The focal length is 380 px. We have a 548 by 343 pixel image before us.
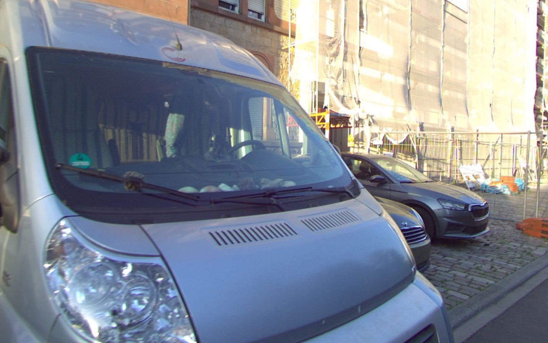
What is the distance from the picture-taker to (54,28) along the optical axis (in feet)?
6.20

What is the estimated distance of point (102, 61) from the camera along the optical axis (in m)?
1.87

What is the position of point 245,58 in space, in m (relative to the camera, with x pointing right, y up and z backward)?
(-0.20, 0.77, -2.71)

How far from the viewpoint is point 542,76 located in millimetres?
26479

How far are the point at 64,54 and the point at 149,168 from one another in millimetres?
785

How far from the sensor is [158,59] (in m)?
2.11

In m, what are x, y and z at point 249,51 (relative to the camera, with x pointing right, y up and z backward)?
(-0.19, 0.89, -2.92)

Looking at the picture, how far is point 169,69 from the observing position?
84.4 inches

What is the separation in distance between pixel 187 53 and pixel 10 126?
3.71 feet

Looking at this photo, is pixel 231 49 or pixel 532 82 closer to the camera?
pixel 231 49

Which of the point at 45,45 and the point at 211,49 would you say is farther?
the point at 211,49

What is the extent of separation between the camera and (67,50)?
1.81 metres

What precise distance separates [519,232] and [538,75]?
23029 millimetres

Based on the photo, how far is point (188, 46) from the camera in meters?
2.40

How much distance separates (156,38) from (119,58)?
390 mm

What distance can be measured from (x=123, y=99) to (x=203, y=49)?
197 cm

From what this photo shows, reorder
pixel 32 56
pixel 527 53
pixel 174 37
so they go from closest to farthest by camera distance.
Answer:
pixel 32 56 → pixel 174 37 → pixel 527 53

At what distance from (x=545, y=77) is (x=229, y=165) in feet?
104

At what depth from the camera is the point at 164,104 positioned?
1997 mm

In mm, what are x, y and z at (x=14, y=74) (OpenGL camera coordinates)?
(-1465, 525, -2079)

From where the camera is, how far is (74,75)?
2.44 m

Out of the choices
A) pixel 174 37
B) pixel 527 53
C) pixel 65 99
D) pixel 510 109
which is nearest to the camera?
pixel 174 37

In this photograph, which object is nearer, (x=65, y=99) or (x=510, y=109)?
(x=65, y=99)
